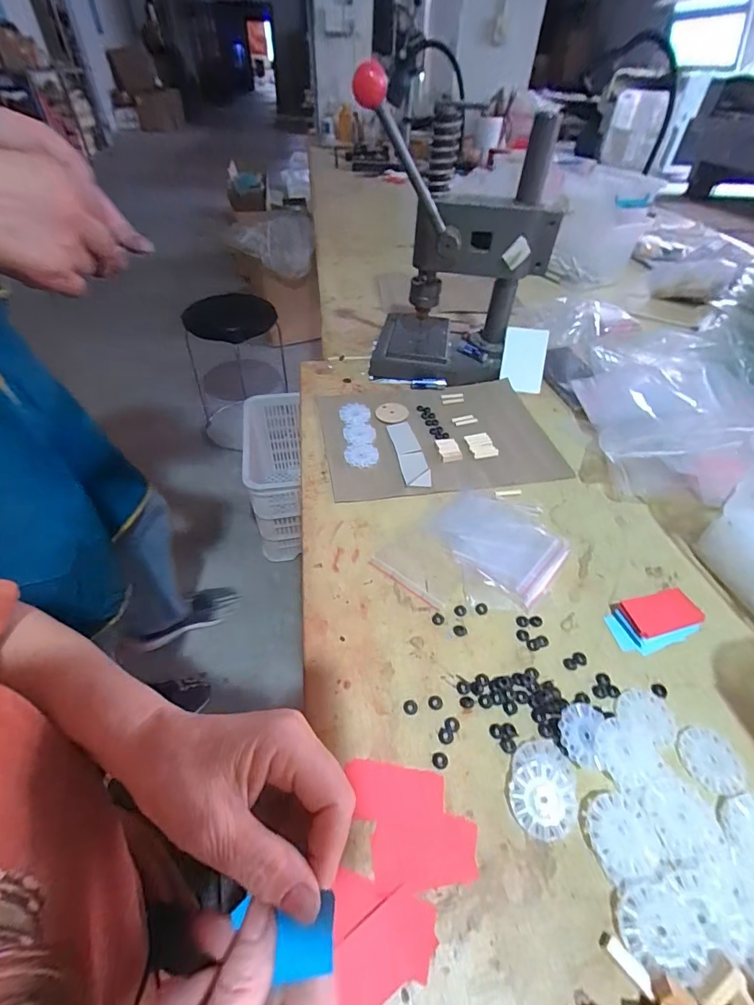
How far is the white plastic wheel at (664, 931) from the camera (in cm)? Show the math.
Opposite edges: (664, 880), (664, 972)
True size ≈ 4.9 cm
Size in pixels = 972 − 880 = 92 px
Focal length ≈ 420 px
Depth = focal length × true size ÷ size in pixels = 420 × 4.9 ÷ 92 = 22.4 cm
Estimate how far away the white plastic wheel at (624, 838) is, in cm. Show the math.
Opposite edges: (599, 792), (644, 878)
True size ≈ 5.8 cm
Size in pixels = √((644 − 599)² + (878 − 792)²) = 97 px
Depth = focal length × true size ÷ size in pixels = 420 × 5.8 ÷ 97 = 25.1 cm
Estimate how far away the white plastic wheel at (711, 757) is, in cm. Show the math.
Opposite edges: (684, 727), (736, 795)
True size ≈ 5.8 cm
Size in pixels = √((736 − 684)² + (795 − 727)²) = 86 px
Depth = focal length × true size ÷ size in pixels = 420 × 5.8 ÷ 86 = 28.3 cm
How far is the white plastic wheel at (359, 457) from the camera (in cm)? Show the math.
Opposite edges: (344, 456), (379, 456)
True size ≈ 4.1 cm
Size in pixels = 379 − 344 = 35 px
Depth = focal length × true size ÷ size in pixels = 420 × 4.1 ÷ 35 = 49.2 cm
